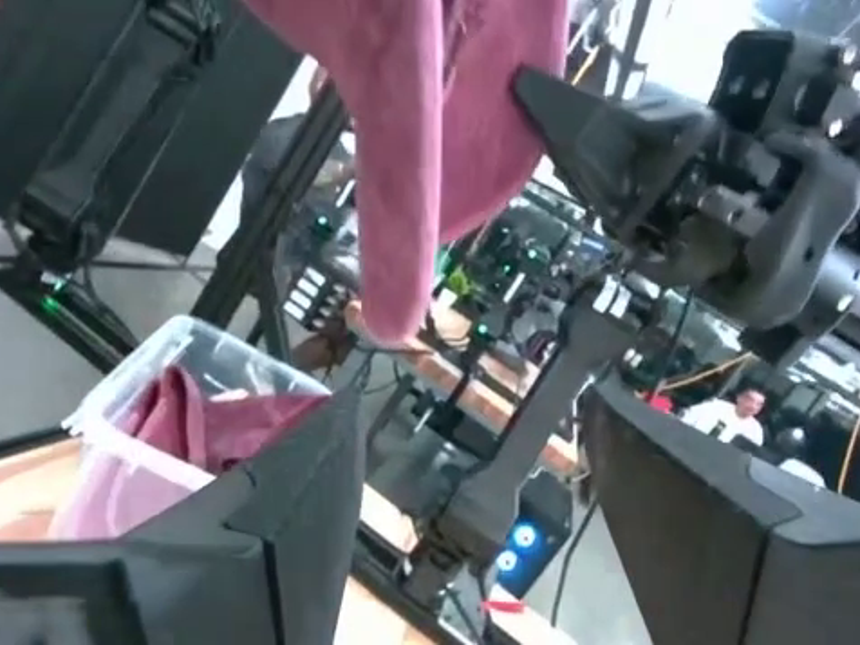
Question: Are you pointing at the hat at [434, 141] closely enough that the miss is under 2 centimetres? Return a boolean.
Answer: False

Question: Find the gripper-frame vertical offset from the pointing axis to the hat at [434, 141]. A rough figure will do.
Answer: It's 5 centimetres up.

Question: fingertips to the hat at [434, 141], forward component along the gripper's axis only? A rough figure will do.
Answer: 6 centimetres more.

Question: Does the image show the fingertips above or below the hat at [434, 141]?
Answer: The fingertips appear below the hat at [434, 141] in the image.

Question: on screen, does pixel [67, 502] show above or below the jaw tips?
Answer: In the shot, pixel [67, 502] is below the jaw tips.

